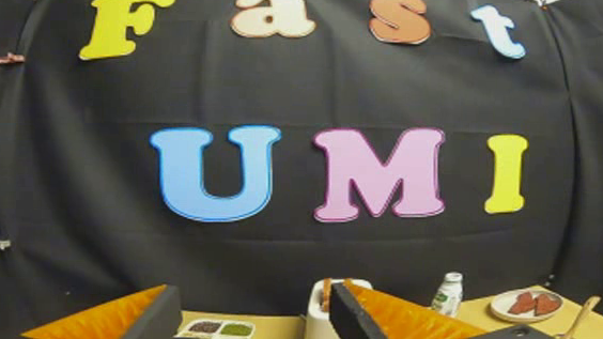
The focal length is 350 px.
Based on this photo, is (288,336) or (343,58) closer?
(288,336)

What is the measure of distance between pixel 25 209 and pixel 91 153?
31.3 centimetres

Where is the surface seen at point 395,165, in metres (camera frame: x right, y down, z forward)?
(0.244, -0.010, 0.864)

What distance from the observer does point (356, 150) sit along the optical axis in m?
0.864

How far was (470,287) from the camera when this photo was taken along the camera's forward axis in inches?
33.24

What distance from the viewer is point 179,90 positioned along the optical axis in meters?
0.829

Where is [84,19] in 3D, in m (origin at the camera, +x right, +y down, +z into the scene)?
(-0.653, -0.523, 0.794)

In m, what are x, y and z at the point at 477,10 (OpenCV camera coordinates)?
(0.617, -0.588, 0.923)

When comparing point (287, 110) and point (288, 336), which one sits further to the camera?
point (287, 110)

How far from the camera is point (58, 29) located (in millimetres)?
779

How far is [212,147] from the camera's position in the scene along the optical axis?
83.8cm

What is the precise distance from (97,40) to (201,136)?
0.470m

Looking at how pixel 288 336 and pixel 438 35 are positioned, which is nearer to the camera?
pixel 288 336

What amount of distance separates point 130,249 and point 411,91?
2.939 feet

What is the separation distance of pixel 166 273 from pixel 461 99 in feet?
3.190

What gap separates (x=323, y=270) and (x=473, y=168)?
0.515 meters

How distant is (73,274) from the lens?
785mm

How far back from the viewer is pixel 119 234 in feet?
2.595

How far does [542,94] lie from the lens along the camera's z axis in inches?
35.97

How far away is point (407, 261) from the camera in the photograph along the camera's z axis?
84.6 cm

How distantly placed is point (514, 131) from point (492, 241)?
1.222 ft
